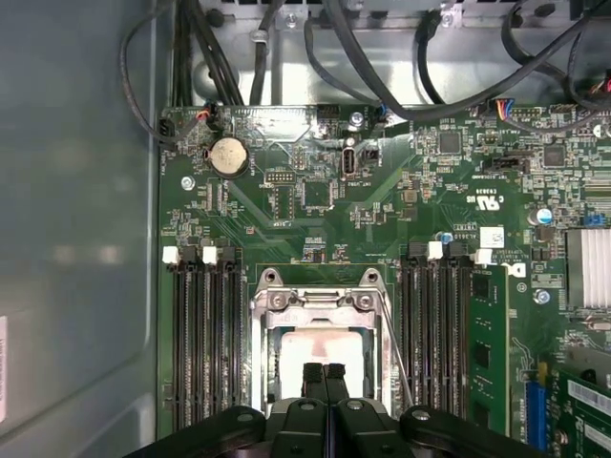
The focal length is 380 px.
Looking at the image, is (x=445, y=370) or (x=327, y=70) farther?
(x=327, y=70)

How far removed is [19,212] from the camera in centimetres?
11.0

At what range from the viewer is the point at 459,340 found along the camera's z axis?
0.660 ft

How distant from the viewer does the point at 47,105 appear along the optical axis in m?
0.12

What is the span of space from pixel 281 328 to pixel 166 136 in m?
0.12

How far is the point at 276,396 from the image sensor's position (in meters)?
0.20

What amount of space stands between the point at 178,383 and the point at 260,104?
0.545 ft

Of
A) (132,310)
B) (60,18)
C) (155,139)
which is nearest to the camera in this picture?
(60,18)

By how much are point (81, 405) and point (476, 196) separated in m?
0.21

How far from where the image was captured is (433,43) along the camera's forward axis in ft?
0.74

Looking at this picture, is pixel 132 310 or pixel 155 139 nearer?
pixel 132 310

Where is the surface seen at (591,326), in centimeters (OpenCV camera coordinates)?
(15.7, 5.1, 20.4)

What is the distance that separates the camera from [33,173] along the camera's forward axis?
0.379ft

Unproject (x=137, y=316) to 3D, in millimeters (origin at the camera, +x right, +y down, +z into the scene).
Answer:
(-84, 42, 192)

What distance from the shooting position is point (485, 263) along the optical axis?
0.19 metres

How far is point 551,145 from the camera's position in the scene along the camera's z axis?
20.9cm

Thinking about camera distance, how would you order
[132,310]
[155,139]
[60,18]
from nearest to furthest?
1. [60,18]
2. [132,310]
3. [155,139]

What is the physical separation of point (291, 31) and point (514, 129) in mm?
142

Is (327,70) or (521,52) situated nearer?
(521,52)

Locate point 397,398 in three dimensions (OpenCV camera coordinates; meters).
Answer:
(0.051, 0.089, 0.204)

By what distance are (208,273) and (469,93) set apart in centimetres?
18.4

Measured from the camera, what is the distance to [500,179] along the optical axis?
20.9 cm

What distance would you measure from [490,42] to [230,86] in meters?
0.16
